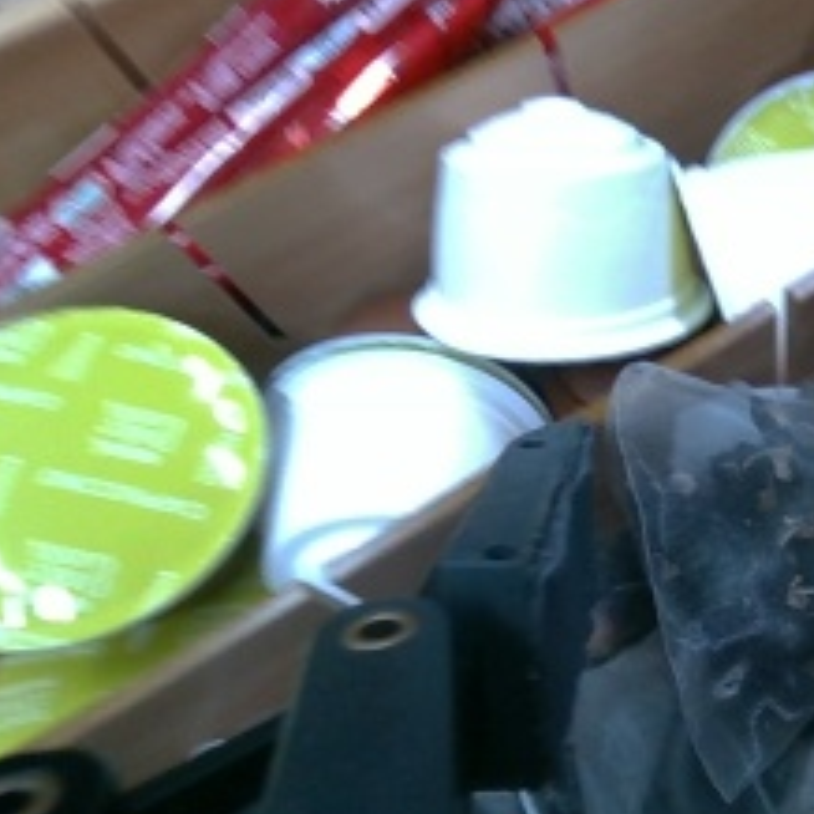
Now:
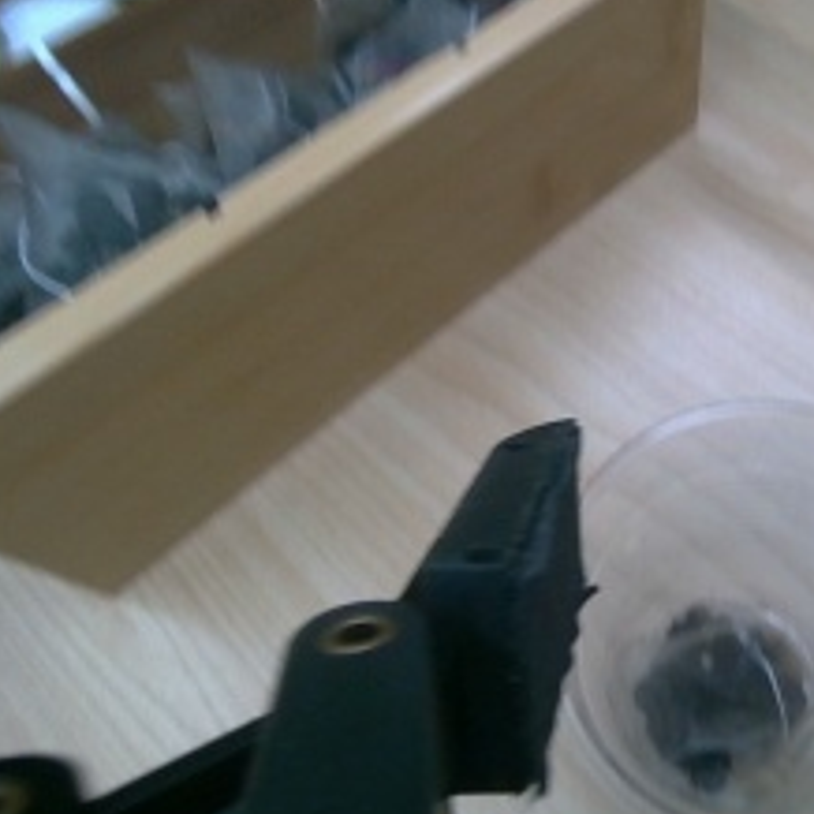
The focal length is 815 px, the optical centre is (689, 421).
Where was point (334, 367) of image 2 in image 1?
out of view
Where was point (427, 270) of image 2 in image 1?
out of view
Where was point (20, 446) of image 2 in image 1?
out of view
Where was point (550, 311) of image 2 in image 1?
out of view
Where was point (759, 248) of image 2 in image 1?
out of view
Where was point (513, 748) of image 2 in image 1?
on the gripper
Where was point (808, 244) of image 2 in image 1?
out of view
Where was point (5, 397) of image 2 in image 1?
out of view
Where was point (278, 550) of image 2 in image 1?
out of view
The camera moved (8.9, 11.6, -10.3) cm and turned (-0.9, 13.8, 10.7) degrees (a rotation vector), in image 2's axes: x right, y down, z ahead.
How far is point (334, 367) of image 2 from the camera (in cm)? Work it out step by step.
Match in image 1: out of view, so can't triangulate
Estimated depth ≈ 21.9 cm
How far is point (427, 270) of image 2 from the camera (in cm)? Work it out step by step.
Match in image 1: out of view, so can't triangulate
Estimated depth ≈ 22.3 cm
